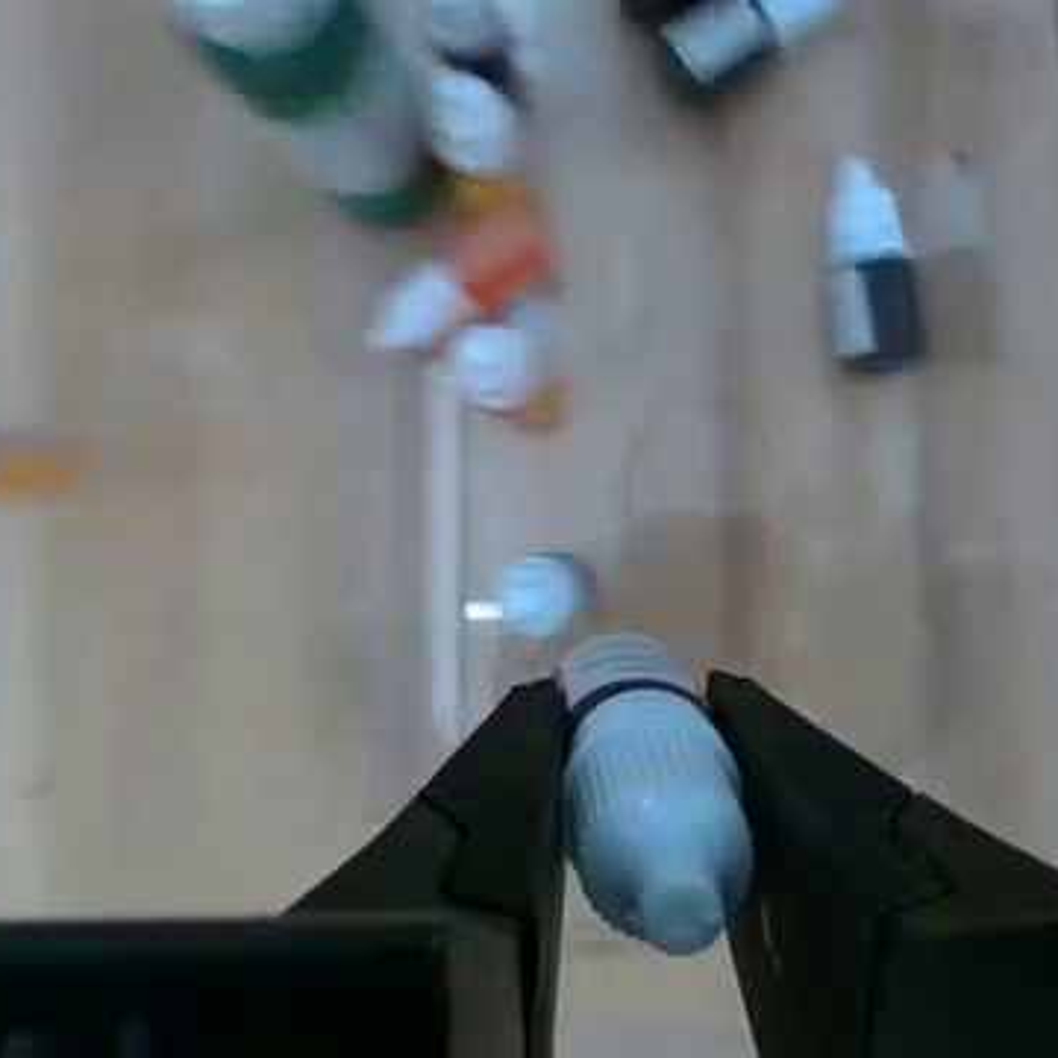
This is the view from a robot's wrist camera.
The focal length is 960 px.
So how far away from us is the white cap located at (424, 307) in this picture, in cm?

24

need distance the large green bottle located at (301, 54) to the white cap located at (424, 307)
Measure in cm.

8

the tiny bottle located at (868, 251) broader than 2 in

no

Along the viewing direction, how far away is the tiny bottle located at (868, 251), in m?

0.22

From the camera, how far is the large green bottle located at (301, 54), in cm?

17

